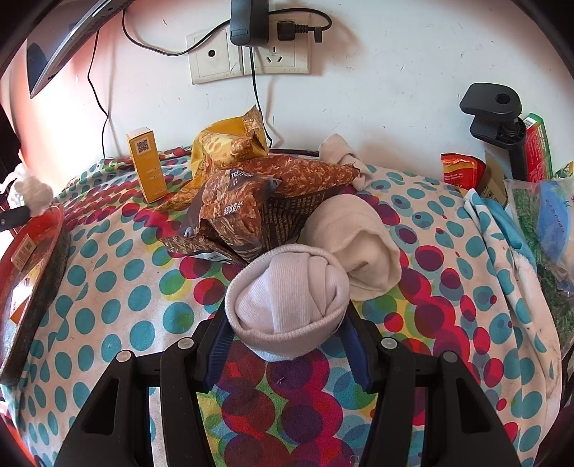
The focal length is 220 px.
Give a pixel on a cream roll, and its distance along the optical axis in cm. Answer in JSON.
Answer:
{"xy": [362, 244], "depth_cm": 12.5}

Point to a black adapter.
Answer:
(248, 21)

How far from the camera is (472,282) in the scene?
0.148 m

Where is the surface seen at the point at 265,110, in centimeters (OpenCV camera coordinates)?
(-3.1, -19.3, 27.2)

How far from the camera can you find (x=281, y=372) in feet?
0.389

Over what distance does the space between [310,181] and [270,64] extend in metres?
0.205

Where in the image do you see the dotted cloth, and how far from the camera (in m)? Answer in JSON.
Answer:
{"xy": [107, 287], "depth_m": 0.158}

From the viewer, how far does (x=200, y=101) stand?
27.3 centimetres

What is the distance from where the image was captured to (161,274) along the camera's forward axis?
0.170 m

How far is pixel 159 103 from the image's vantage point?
10.82 inches

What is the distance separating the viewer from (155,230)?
20.8 cm

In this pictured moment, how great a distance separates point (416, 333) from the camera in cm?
12.7

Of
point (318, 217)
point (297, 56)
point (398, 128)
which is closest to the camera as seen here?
point (318, 217)

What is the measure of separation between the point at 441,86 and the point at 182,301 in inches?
14.67

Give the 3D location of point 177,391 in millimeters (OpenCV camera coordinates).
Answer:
(-34, 45, 51)

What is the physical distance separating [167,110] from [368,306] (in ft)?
1.331

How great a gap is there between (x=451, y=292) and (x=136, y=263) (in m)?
0.287

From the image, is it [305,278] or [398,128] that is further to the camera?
[398,128]

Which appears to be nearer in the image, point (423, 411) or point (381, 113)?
point (423, 411)

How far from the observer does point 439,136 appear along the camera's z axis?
0.738ft
